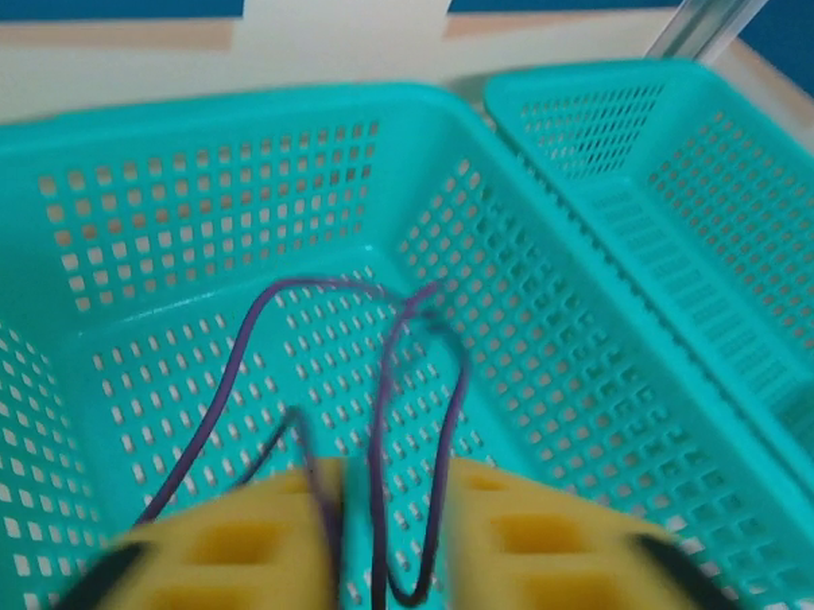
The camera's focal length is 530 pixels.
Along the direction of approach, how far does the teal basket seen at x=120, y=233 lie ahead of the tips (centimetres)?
16.0
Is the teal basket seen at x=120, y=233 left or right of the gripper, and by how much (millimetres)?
124 to the left
